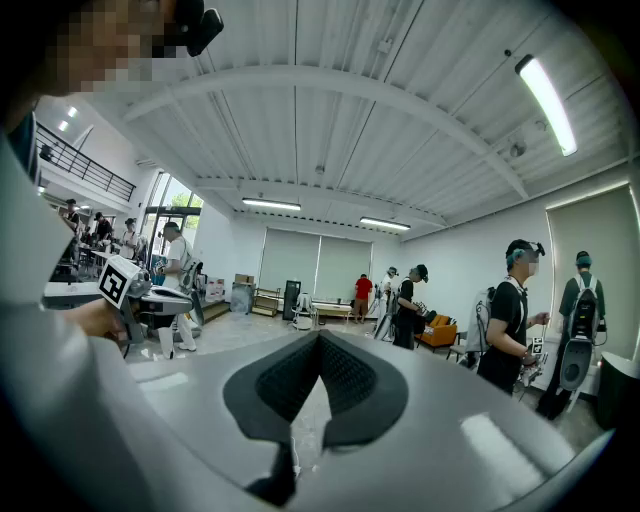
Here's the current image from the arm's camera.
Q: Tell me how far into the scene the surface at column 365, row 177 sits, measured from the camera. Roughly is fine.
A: 234 cm.
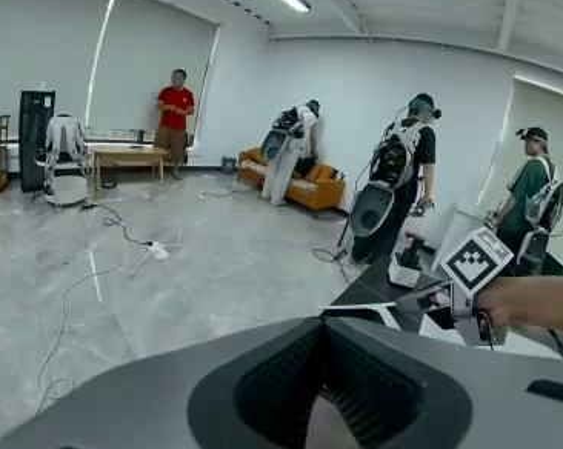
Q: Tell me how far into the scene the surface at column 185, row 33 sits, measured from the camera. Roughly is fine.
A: 311 cm.
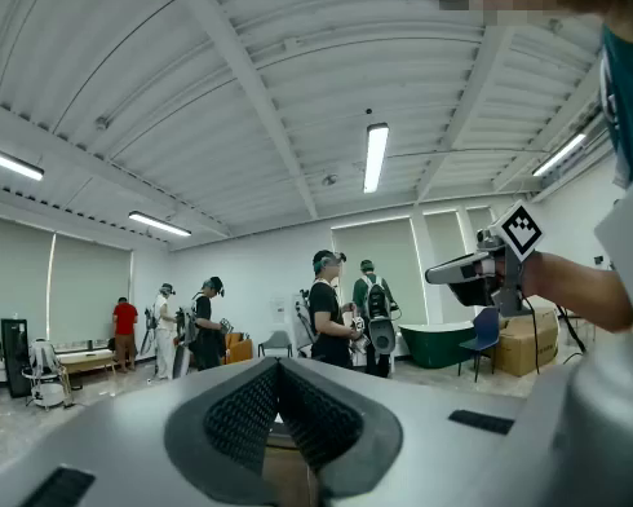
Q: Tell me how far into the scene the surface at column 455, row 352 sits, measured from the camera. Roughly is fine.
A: 266 cm.
